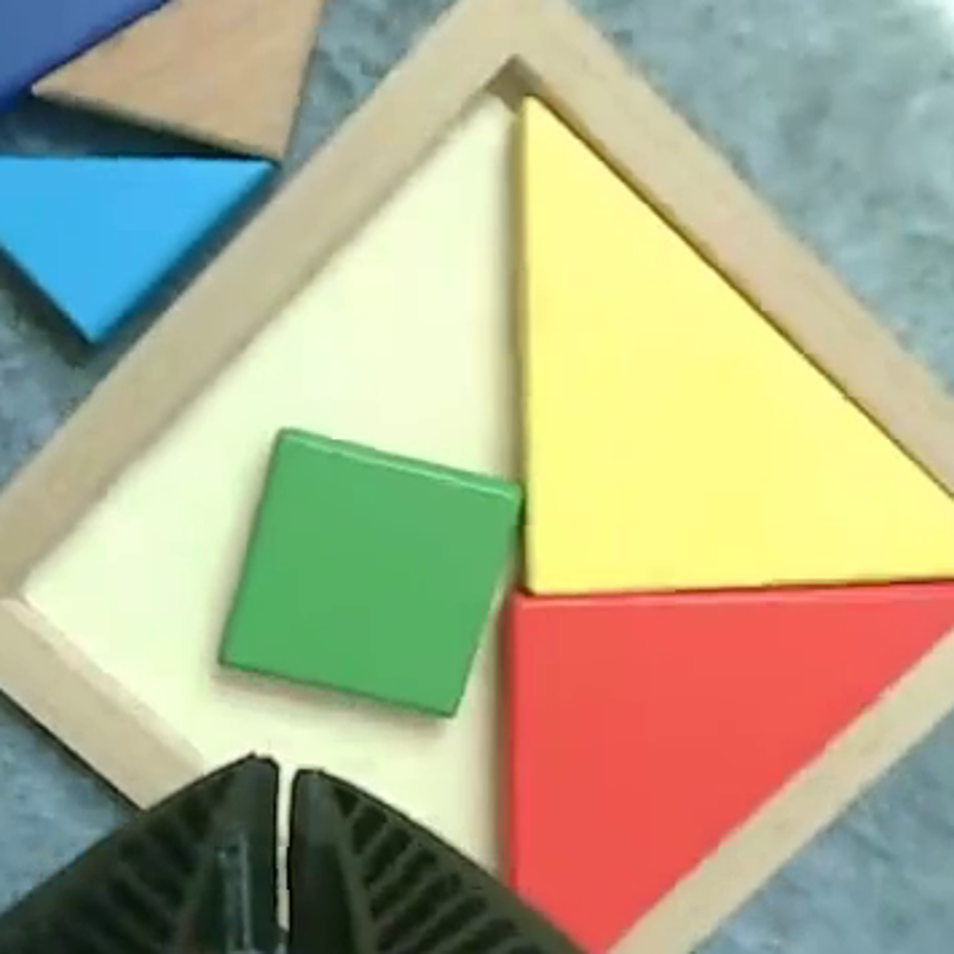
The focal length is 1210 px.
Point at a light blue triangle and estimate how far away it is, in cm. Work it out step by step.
Pixel: (105, 223)
Endpoints: (95, 156), (95, 341)
Size in the image = 341 - 156 = 185 px
Physical size ≈ 2.4 cm
Distance from the camera = focal length * physical size / size in the image = 1210 * 2.4 / 185 = 15.7 cm
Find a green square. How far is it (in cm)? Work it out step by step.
Pixel: (373, 572)
Endpoints: (248, 544), (495, 605)
Size in the image = sqrt((495 - 248)^2 + (605 - 544)^2) = 254 px
Physical size ≈ 3.6 cm
Distance from the camera = focal length * physical size / size in the image = 1210 * 3.6 / 254 = 17.1 cm
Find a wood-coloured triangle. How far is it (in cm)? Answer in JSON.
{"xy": [213, 62], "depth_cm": 16.0}
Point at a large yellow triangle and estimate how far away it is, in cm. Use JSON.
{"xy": [682, 408], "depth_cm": 16.5}
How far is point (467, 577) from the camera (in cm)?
17.0
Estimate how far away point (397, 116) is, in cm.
16.1
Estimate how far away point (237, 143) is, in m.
0.162
